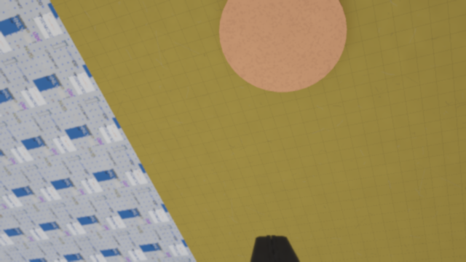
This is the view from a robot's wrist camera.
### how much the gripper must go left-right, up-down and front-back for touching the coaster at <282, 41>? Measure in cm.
right 2.2 centimeters, up 5.3 centimeters, forward 18.0 centimeters

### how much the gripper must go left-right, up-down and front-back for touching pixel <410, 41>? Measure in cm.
right 11.2 centimeters, up 5.4 centimeters, forward 17.0 centimeters

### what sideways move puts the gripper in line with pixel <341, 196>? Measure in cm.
right 8.6 centimeters

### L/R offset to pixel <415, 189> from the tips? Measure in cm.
right 14.6 centimeters

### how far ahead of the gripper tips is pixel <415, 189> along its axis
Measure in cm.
about 20.1 centimeters

